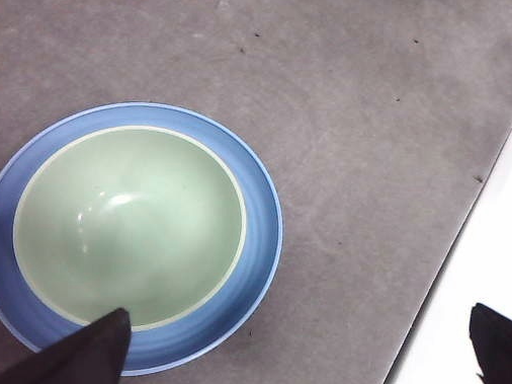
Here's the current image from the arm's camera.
(1) The gripper must shift which way to line up with the blue plate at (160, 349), left or right?
Solution: Left
(2) Does the hand have to go higher or lower in its camera image to point at the blue plate?
Solution: Down
(3) Q: lateral offset of the green bowl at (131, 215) from the end effector's fingertips. A rough figure will do.
Solution: 0.13 m left
(4) Along the viewing direction, how far away is the green bowl? A rough figure will do.
Solution: Approximately 0.35 m
(5) Compute the depth of the blue plate in camera coordinates. A rough figure will do.
Solution: Approximately 0.31 m
